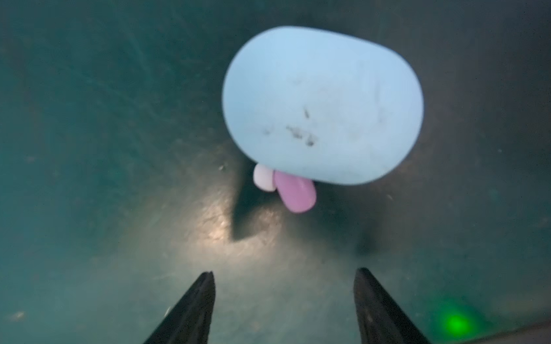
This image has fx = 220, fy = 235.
Check whether the distance from the camera to pixel column 486, row 81 is below 40 millimetres.
no
Pixel column 442, row 68 and pixel column 417, row 235: which of them is farther from the lens?
pixel column 417, row 235
Is pixel column 371, row 206 at a shallower depth than pixel column 421, row 29?
no
Which of pixel column 58, row 336 or pixel column 413, row 300 is the shorter distance from the camera?
pixel column 413, row 300
